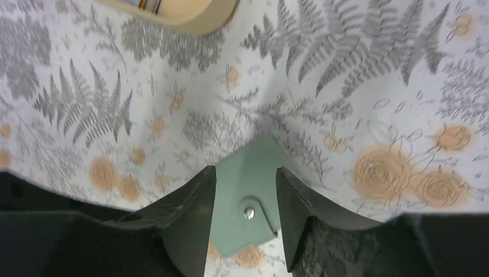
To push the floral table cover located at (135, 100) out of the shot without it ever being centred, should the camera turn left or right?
right
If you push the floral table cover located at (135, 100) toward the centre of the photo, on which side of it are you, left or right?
left
